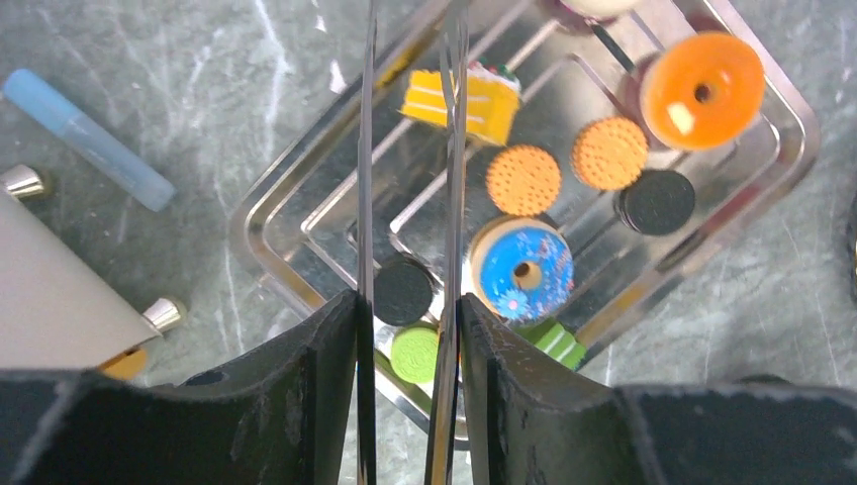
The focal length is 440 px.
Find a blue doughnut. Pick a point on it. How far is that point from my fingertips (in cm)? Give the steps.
Where the fingertips would meet: pixel (409, 296), depth ≈ 14.9 cm
Blue doughnut: pixel (531, 245), depth ≈ 28.1 cm
Ahead = object depth - fingertip depth = 28.1 - 14.9 = 13.2 cm
Right of the fingertips ≈ 7.3 cm
Down from the fingertips ≈ -1.8 cm
Straight-line distance = √(ahead² + right² + down²) = √(13.2² + 7.3² + (-1.8)²) = 15.2 cm
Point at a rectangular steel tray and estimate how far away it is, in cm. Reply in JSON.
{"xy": [295, 216], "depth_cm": 31.1}
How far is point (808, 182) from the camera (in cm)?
30.5
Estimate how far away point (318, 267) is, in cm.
31.8
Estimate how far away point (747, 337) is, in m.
0.33
